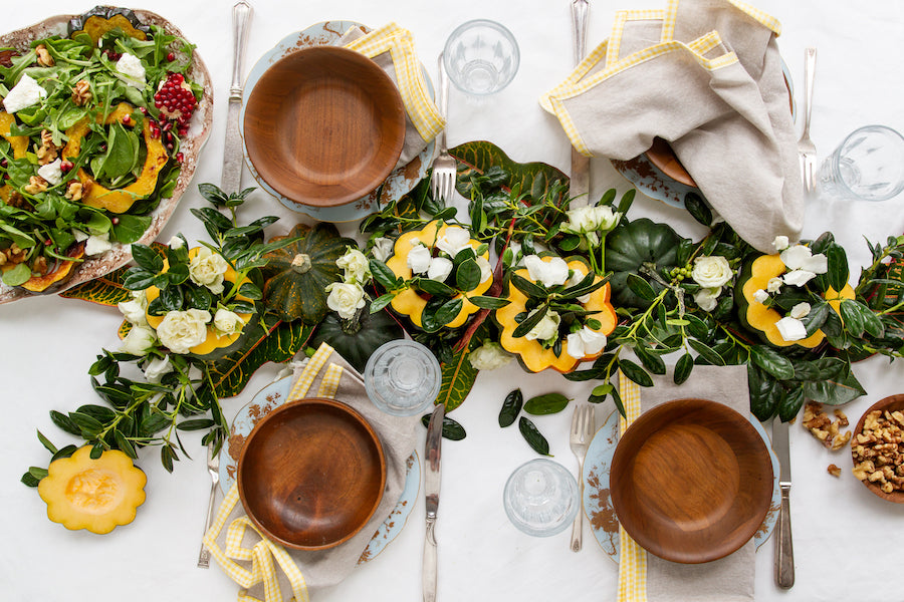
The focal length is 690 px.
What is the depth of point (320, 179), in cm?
82.9
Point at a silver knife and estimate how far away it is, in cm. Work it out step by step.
Location: (784, 512)
Endpoints: (776, 417), (786, 588)
Span in the image = sqrt((786 - 776)^2 + (588 - 417)^2) = 171 px
Actual span: about 21.8 cm
Distance = focal length * actual span / span in the image = 690 * 21.8 / 171 = 88.0 cm
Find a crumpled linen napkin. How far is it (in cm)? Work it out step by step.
Location: (405, 79)
Endpoints: (376, 29), (429, 142)
Span in the image = sqrt((429 - 376)^2 + (142 - 29)^2) = 125 px
Actual span: about 15.0 cm
Distance = focal length * actual span / span in the image = 690 * 15.0 / 125 = 82.8 cm
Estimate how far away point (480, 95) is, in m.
0.88
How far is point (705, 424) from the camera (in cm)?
83.6
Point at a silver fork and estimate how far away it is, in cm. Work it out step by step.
Location: (444, 158)
Endpoints: (442, 53), (443, 200)
Span in the image = sqrt((443 - 442)^2 + (200 - 53)^2) = 147 px
Actual span: about 18.5 cm
Distance = focal length * actual span / span in the image = 690 * 18.5 / 147 = 86.8 cm
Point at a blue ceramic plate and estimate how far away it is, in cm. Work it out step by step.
Location: (390, 184)
Endpoints: (285, 37), (378, 210)
Span in the image = sqrt((378 - 285)^2 + (210 - 37)^2) = 196 px
Actual span: about 24.3 cm
Distance = focal length * actual span / span in the image = 690 * 24.3 / 196 = 85.5 cm
